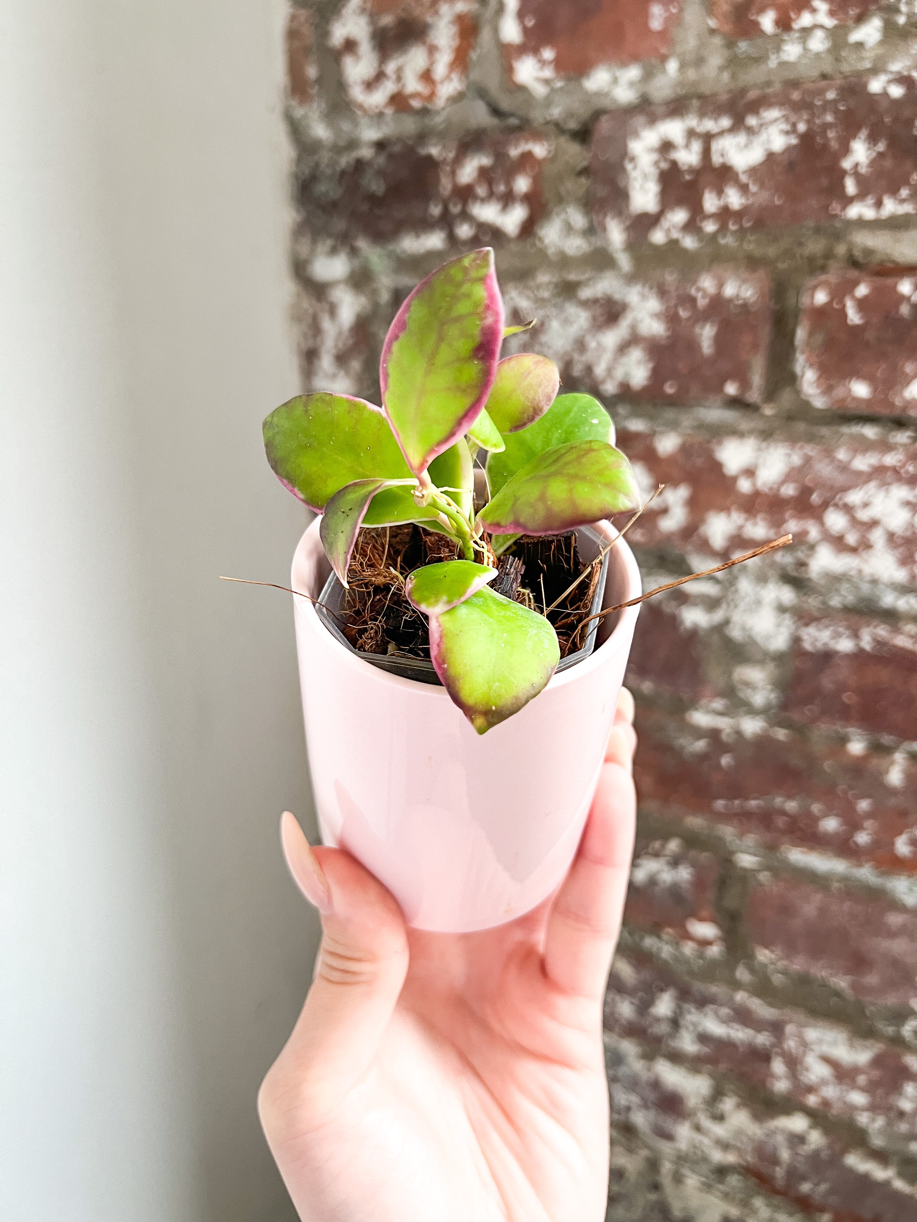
Do you know how wide the pink ceramic planter at (450, 774) is?
a: 1.8 cm b: 3.6 cm c: 7.3 cm

c

I'm curious how long the black plastic nursery pot at (423, 664) is.
a: 6.7 cm b: 10.6 cm

a

What's the camera's distance to the red brick at (654, 334)?
a: 79.0 cm b: 36.5 cm

b

Need depth of the pink ceramic planter at (450, 774) from the camera.
a: 56.7 cm b: 36.8 cm c: 23.9 cm

c

